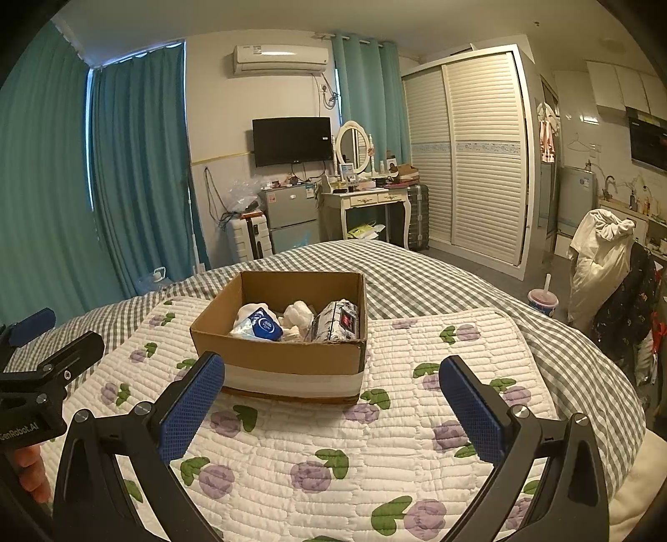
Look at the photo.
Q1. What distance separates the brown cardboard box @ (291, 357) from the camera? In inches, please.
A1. Around 10.8 inches.

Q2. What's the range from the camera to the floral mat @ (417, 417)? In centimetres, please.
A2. Around 26.8 centimetres.

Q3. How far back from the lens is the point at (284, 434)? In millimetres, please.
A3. Around 269 millimetres.

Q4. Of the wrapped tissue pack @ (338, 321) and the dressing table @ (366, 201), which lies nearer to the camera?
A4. The wrapped tissue pack.

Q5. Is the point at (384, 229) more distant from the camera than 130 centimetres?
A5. Yes.

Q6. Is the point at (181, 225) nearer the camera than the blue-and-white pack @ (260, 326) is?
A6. No.

